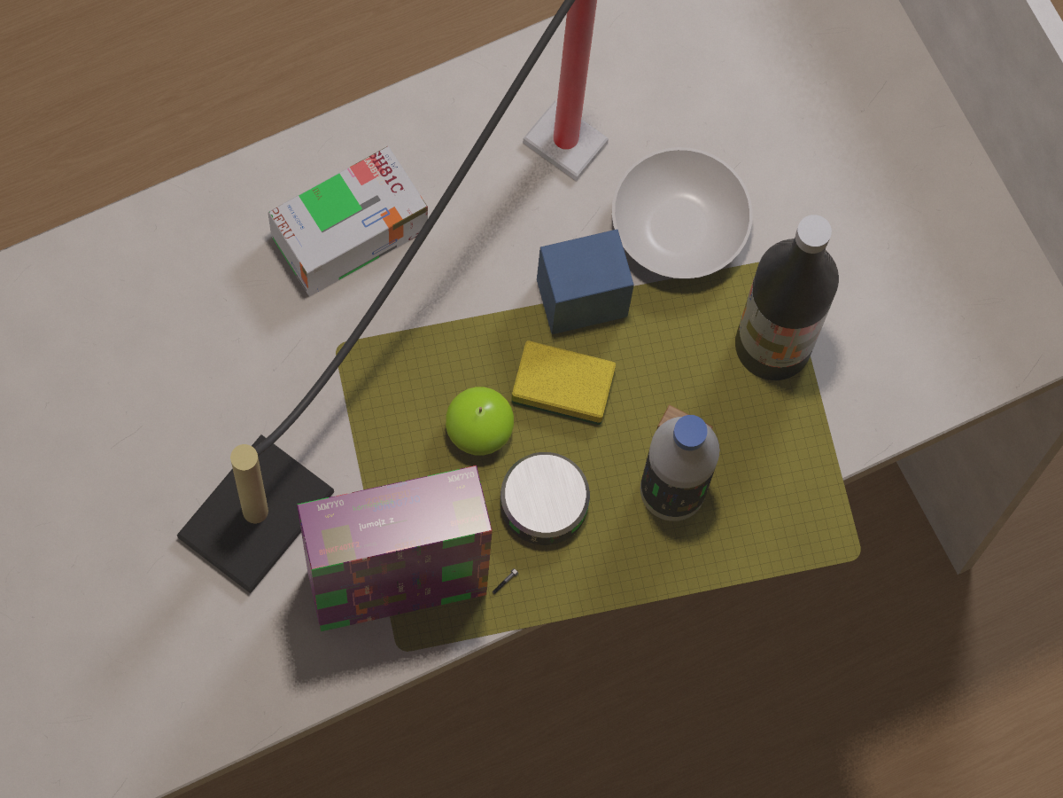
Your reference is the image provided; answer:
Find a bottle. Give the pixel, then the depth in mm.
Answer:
[788,302], 2517 mm

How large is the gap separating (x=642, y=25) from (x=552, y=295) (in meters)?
0.349

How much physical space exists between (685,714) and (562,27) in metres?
0.994

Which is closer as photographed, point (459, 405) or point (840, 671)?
point (459, 405)

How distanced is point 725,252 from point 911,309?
0.194 metres

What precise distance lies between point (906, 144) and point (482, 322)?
0.471 metres

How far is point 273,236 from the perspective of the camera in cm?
272.0

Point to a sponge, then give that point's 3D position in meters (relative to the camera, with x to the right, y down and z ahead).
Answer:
(563, 382), at (0.031, -0.016, 2.668)

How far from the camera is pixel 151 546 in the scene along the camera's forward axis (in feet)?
8.626

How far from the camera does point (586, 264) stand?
263.8cm

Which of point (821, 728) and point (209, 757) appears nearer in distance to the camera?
point (209, 757)

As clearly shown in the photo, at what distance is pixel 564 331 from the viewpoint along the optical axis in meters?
2.710

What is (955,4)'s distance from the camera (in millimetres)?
2700

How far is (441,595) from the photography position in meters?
2.585

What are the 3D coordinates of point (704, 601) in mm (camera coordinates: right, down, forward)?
(218, 254, 3470)

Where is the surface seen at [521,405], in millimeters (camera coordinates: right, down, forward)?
(-10, 6, 2685)

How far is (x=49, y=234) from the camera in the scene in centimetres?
272.4

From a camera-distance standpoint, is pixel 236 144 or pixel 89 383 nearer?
pixel 89 383

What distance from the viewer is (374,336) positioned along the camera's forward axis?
8.869 ft
